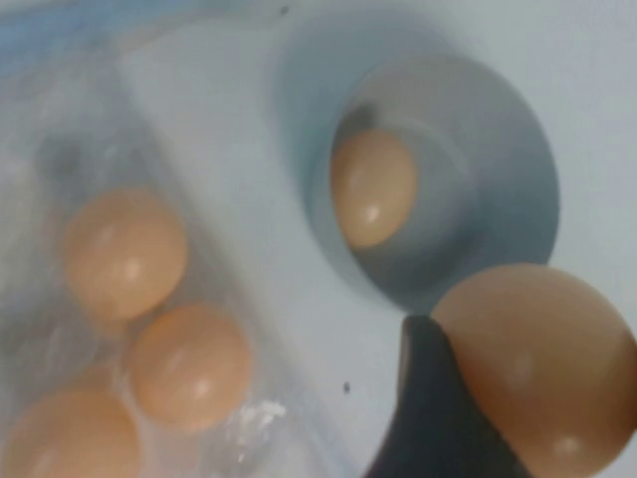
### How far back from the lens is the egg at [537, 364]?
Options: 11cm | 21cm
11cm

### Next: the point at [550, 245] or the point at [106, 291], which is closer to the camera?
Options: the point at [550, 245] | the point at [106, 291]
the point at [106, 291]

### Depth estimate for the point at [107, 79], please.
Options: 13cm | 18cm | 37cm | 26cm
26cm

